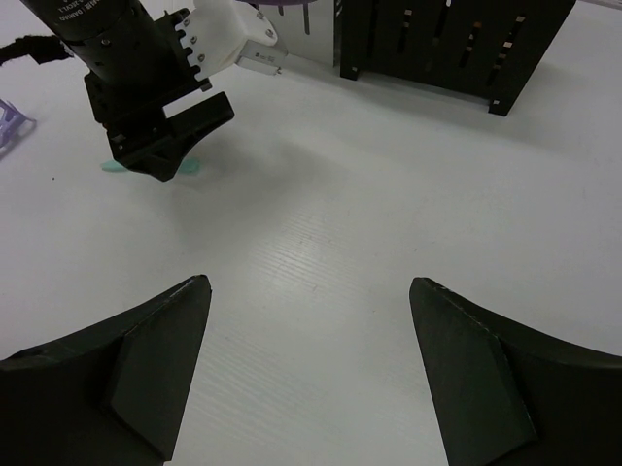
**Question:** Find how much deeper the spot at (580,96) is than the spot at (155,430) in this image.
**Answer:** 12.3 in

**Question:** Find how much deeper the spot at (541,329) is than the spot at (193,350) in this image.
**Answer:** 7.2 in

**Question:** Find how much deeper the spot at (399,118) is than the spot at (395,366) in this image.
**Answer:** 4.1 in

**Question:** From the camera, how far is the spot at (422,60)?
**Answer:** 15.1 in

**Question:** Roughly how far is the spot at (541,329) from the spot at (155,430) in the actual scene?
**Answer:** 12.5 in

